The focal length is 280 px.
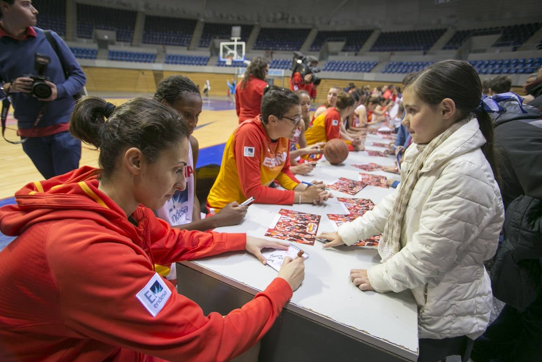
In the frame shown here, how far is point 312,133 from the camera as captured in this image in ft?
13.7

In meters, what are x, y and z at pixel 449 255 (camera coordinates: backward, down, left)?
(-1.01, 0.27, -0.65)

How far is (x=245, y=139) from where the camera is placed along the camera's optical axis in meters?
1.94

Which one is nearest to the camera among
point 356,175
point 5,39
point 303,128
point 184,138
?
point 184,138

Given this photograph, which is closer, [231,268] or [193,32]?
[231,268]

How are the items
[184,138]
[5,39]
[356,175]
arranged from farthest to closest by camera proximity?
[356,175] → [5,39] → [184,138]

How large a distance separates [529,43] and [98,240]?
823 inches

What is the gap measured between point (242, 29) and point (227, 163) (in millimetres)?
26216

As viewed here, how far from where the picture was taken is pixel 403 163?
141cm

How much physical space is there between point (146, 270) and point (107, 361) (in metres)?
0.36

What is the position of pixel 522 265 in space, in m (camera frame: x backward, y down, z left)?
(-1.51, 0.46, -1.38)

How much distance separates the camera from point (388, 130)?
6553mm

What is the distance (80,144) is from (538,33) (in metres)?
21.2

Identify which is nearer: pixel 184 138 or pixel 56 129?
pixel 184 138

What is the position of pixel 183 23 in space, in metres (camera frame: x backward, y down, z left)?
(-24.27, -13.89, 7.69)

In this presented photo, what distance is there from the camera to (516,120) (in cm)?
154

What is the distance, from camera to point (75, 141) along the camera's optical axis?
2169mm

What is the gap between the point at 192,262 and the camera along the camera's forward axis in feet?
4.36

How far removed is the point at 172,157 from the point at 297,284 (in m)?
0.72

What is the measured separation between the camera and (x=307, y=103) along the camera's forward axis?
3908 mm

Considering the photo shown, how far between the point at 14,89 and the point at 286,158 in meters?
1.99

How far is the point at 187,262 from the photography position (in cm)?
135

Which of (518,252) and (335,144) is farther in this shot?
(335,144)
